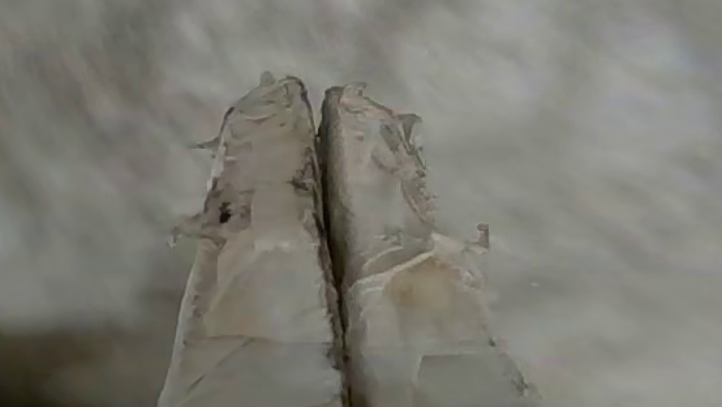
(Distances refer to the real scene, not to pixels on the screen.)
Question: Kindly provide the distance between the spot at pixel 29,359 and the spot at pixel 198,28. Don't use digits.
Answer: two hundred sixty millimetres

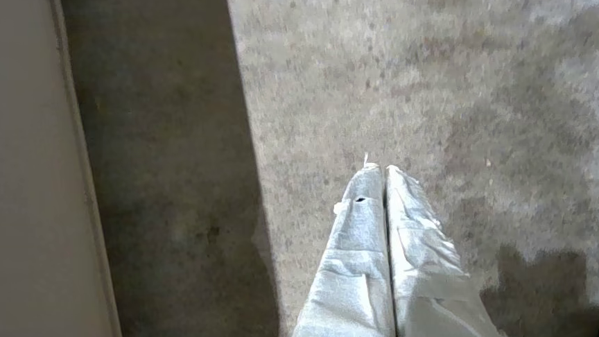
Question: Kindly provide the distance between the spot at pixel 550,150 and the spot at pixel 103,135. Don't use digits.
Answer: five hundred sixty-five millimetres

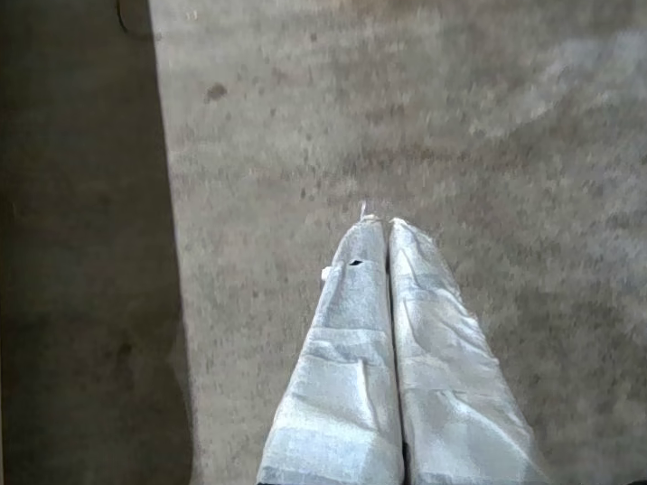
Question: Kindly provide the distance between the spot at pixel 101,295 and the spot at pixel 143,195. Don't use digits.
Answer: one hundred twenty-seven millimetres

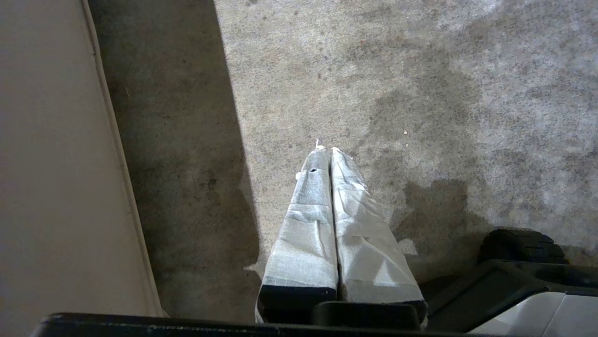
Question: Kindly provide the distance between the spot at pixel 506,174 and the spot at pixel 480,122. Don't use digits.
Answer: one hundred four millimetres

